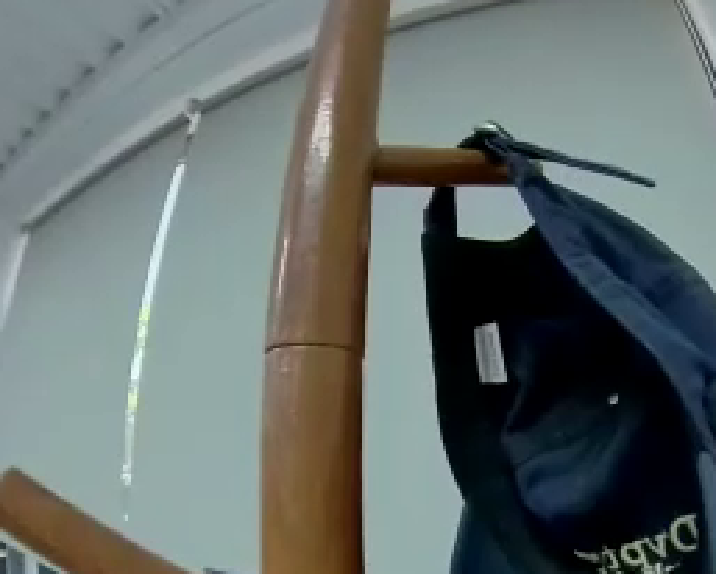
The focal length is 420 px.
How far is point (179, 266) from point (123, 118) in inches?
37.58

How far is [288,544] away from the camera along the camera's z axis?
0.331ft

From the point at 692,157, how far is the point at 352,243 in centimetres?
95.2

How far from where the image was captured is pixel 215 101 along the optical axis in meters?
1.694

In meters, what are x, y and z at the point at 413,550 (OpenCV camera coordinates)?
(0.090, 0.508, 0.707)

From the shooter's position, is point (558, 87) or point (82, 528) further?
point (558, 87)

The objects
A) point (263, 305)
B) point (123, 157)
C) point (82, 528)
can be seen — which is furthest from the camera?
point (123, 157)

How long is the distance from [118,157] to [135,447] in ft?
4.569

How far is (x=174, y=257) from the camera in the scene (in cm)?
145.9

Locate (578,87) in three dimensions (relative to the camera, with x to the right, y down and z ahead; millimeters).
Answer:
(501, -518, 941)

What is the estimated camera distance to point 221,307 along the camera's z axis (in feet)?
4.050

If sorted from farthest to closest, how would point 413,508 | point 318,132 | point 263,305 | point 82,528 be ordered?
point 263,305 → point 413,508 → point 318,132 → point 82,528

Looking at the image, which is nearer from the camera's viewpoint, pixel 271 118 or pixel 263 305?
pixel 263 305

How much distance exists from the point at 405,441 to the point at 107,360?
122.1 centimetres

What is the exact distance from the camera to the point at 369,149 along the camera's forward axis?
0.163m

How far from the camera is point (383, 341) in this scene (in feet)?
3.021

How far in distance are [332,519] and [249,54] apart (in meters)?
1.766

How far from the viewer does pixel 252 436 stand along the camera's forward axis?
3.324ft

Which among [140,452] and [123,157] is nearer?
[140,452]

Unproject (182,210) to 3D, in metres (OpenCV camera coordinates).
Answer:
(-0.617, -0.282, 1.541)

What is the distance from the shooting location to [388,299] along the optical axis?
0.955 m

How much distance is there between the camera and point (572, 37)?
1019mm

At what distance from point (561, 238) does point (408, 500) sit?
750 millimetres
